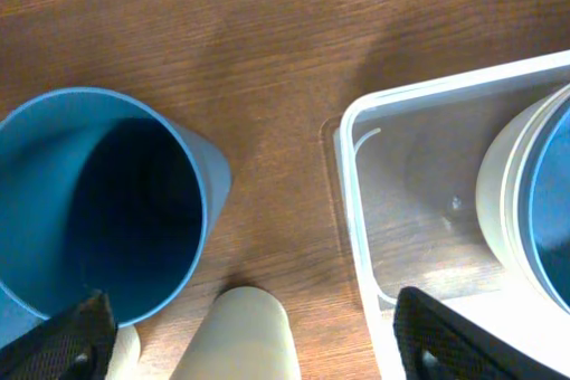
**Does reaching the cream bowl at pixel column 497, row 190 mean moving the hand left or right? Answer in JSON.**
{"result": "right"}

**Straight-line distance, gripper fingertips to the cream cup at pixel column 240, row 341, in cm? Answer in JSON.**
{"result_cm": 12.0}

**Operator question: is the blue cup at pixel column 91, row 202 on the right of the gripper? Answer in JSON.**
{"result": false}

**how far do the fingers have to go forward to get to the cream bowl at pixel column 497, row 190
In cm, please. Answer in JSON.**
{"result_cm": 12.9}

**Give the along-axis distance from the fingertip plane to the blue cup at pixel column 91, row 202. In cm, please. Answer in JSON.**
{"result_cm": 11.6}

